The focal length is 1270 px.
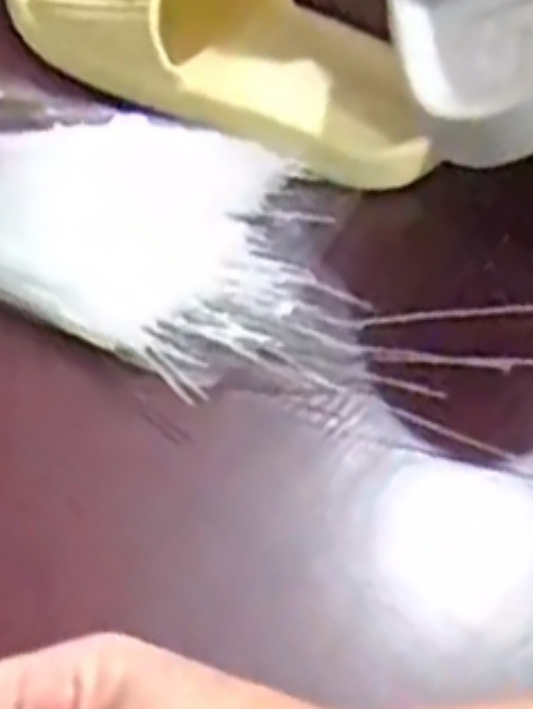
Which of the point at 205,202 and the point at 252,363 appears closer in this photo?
the point at 252,363

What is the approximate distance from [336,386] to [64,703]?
206 mm

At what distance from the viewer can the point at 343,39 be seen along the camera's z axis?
0.628 m

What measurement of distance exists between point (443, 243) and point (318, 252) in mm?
72

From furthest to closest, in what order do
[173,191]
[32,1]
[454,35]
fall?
1. [32,1]
2. [173,191]
3. [454,35]

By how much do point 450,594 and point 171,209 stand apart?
0.658 feet

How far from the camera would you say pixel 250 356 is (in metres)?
0.498

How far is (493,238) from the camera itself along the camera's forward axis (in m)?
0.589

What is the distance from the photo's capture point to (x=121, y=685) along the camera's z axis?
315 millimetres

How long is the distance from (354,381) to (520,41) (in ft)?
0.471

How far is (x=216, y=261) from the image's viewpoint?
1.738 feet

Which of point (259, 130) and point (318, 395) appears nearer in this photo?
point (318, 395)

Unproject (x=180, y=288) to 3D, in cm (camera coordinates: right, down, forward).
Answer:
(-3.5, -2.7, 52.0)

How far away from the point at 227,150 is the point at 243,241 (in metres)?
0.060

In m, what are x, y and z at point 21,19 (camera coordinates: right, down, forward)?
(-0.126, -0.173, 0.666)

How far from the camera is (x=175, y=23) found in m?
0.679

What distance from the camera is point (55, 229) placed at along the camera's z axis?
53.1 cm

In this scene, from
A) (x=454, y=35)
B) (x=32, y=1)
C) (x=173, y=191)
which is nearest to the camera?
(x=454, y=35)

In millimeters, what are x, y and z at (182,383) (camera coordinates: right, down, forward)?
(-32, 11, 488)

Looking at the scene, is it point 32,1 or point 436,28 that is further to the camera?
point 32,1

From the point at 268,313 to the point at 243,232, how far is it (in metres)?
0.053

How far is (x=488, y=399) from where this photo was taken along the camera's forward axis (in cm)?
49.7

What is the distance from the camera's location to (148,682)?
0.317m
